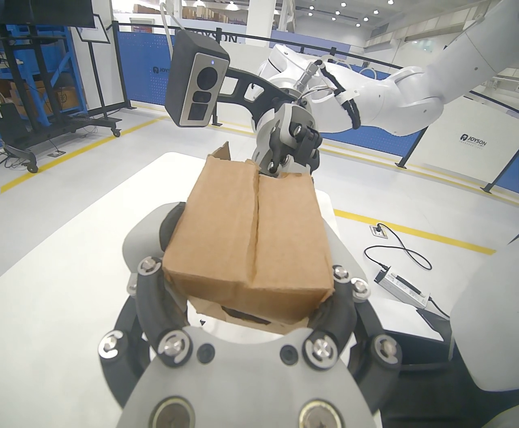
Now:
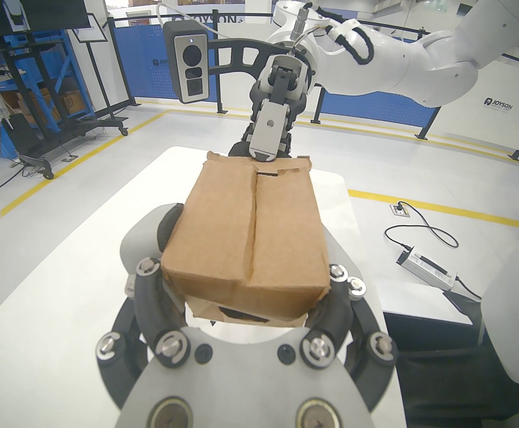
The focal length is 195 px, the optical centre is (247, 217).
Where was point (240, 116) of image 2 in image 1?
[234, 130]
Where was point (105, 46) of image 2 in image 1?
[107, 48]
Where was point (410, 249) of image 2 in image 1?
[387, 268]
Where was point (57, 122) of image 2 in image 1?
[48, 116]
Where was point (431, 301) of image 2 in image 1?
[406, 317]
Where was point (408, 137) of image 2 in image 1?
[389, 164]
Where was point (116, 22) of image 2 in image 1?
[120, 27]
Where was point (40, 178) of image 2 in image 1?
[23, 171]
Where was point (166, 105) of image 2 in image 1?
[161, 112]
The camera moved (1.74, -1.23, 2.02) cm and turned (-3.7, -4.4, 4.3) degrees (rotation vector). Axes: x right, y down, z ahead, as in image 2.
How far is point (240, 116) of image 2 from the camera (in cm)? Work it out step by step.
Match in image 1: (234, 130)
Lens distortion: small
Corrected for the turn = (234, 130) rotated by (3.7, 4.4, -4.3) degrees = (242, 115)
Parallax in x = 242 − 240 = 2 px, too small to triangulate
Depth ≈ 285.8 cm
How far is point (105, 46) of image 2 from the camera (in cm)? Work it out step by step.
Match in image 1: (107, 48)
Lens distortion: too large to triangulate
Depth ≈ 247.2 cm
